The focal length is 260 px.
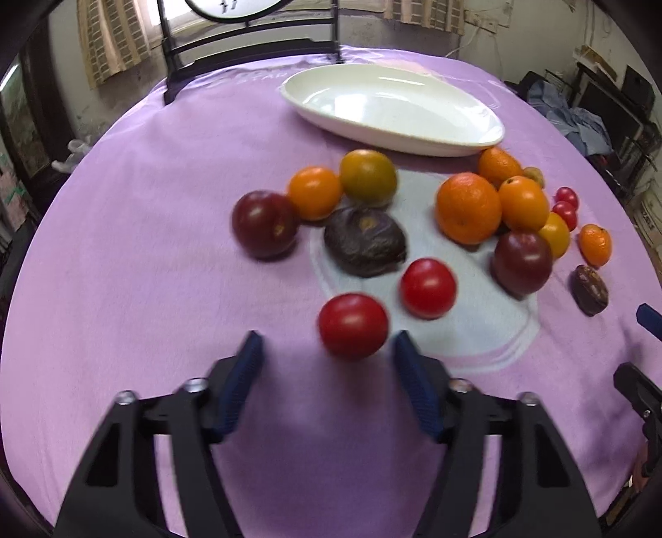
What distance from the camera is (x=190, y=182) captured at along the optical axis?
0.189 metres

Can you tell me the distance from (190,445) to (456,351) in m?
0.124

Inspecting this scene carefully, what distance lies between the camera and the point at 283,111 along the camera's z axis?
0.252m

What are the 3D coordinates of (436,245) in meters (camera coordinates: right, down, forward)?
(0.070, -0.017, 0.152)

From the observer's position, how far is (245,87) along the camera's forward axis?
306 mm

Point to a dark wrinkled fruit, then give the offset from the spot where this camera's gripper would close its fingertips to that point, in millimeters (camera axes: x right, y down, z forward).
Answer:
[364, 247], offset (19, -48, -2)

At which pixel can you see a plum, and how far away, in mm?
[265, 223], 127 mm

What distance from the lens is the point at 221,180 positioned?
188 mm

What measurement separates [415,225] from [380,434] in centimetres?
12.7

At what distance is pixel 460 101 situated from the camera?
0.257 m

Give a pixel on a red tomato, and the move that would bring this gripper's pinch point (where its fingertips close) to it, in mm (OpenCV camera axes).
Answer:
(352, 325), offset (11, -13, -30)

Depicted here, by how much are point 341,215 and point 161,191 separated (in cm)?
17.0

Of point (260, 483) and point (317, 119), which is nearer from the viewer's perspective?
point (260, 483)

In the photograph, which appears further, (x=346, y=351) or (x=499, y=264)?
(x=499, y=264)

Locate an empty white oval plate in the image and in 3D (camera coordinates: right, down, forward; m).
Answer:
(393, 109), at (0.077, -0.191, 0.247)

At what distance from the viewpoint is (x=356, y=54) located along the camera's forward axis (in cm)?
41.5

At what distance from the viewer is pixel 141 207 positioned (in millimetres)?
177

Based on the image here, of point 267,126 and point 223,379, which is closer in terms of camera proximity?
point 223,379

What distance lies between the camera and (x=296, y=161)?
19.6cm

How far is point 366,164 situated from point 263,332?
0.379 ft

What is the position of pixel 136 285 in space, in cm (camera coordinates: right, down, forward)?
(-13.1, 0.9, 13.9)
